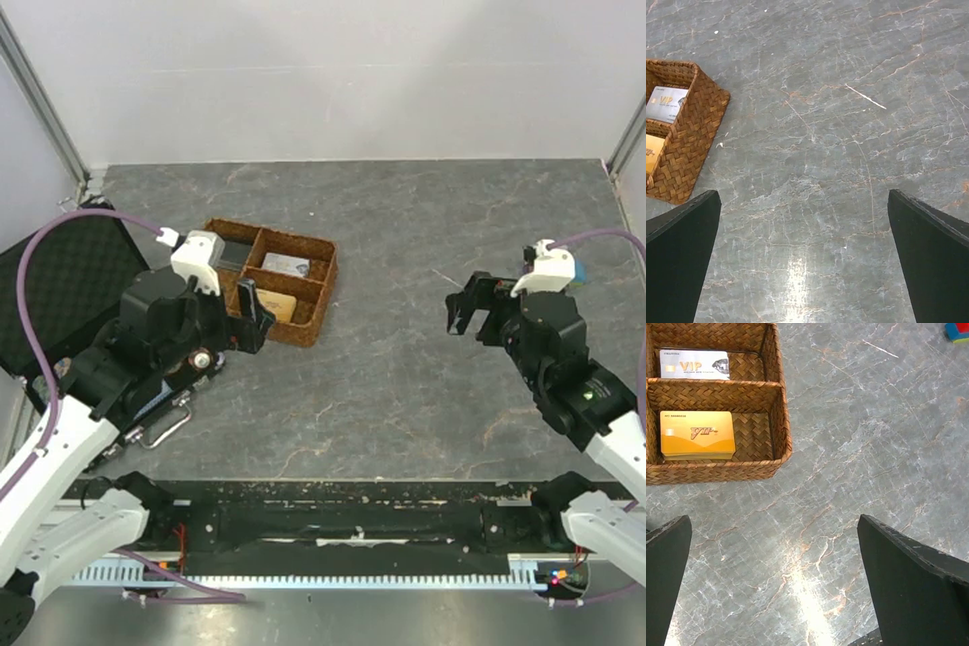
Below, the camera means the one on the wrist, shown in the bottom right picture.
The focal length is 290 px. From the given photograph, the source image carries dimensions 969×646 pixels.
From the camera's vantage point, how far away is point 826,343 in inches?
18.48

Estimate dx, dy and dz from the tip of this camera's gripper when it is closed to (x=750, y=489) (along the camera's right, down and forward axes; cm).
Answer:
(-5.8, -1.2, 22.8)

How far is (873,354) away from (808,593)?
1.288ft

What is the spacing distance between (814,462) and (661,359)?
239mm

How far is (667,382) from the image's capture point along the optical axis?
0.961ft

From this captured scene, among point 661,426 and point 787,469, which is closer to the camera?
point 661,426

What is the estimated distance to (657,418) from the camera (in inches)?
13.58

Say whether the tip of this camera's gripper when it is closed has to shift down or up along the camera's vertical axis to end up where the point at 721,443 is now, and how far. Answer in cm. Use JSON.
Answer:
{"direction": "up", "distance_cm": 6.9}

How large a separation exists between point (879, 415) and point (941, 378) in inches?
6.26

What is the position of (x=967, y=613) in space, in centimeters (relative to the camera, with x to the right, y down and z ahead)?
(3.5, 2.9, 6.8)

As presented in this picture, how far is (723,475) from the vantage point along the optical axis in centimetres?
32.9

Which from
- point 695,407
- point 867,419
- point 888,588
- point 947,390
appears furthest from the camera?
point 947,390

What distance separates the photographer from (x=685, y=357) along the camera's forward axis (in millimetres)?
359

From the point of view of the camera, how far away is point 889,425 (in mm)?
475

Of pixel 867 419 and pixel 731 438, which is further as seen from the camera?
pixel 867 419

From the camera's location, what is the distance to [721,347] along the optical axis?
1.277 ft

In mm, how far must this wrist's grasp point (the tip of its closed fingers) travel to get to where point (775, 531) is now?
233

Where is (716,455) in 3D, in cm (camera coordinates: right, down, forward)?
(-11.4, -3.6, 35.4)

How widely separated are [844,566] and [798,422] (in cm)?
21.1

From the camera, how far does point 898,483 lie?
45.6 cm

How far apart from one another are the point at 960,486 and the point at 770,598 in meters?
0.352

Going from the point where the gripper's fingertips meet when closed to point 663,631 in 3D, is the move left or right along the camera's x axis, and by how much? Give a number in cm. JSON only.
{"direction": "left", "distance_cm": 3.8}

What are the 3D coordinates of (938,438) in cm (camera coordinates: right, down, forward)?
(21.5, -7.6, 50.4)

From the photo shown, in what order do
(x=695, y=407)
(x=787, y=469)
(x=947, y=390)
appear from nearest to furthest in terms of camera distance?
(x=695, y=407) < (x=787, y=469) < (x=947, y=390)

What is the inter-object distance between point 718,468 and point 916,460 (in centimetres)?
32.0

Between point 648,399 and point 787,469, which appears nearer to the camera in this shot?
point 648,399

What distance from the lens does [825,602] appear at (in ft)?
1.244
